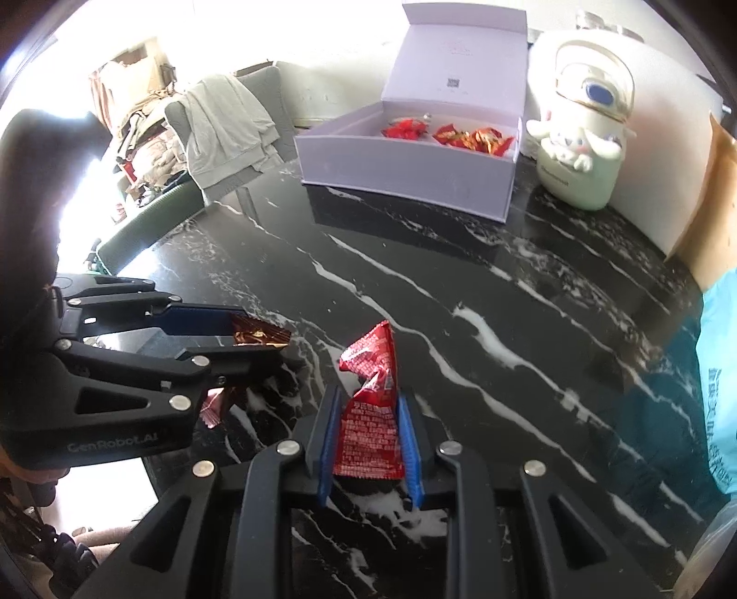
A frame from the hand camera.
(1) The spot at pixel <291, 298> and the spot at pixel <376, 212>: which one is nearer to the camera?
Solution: The spot at pixel <291, 298>.
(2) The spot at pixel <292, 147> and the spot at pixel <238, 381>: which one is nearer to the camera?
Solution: The spot at pixel <238, 381>.
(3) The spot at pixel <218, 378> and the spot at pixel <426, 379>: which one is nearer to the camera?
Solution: The spot at pixel <218, 378>.
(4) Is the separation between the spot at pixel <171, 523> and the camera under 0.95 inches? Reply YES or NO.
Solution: NO.
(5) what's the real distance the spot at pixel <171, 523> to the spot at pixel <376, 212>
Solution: 10.0 inches.
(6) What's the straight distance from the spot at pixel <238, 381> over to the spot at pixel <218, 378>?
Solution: 0.5 inches.
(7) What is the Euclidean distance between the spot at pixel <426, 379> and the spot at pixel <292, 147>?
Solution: 40.1 inches.
